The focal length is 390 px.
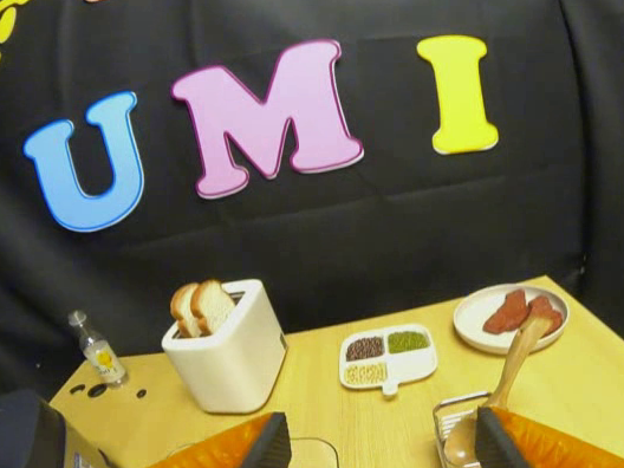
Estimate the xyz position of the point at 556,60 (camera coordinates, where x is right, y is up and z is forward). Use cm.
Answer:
(62.7, 55.0, 76.4)

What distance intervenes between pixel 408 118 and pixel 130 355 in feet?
3.061

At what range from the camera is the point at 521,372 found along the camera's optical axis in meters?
0.461

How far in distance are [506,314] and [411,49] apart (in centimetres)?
67.3

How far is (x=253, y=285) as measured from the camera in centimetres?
66.8

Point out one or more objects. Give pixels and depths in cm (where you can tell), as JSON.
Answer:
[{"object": "wooden spoon", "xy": [506, 372], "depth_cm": 31.1}, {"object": "small bottle", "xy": [97, 355], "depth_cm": 65.4}, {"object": "wire chopstick holder", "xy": [456, 466]}, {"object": "white toaster", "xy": [227, 355], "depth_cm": 51.4}, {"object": "cooker", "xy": [2, 449]}]

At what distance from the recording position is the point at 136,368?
781 millimetres

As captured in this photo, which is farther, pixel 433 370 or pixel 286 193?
pixel 286 193

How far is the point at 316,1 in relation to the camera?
685 millimetres

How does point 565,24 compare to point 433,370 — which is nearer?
point 433,370

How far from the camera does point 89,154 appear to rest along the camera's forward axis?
0.709 meters

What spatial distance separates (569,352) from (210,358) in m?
0.542

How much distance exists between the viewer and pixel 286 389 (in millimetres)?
594

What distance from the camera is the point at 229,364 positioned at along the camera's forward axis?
0.519 meters

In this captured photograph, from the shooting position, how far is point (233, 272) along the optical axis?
32.71 inches

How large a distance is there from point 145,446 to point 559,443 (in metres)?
0.648

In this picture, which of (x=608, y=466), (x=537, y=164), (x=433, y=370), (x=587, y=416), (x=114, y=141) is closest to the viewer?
(x=608, y=466)

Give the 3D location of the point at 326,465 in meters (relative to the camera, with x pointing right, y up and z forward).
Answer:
(0.005, -0.325, 0.393)
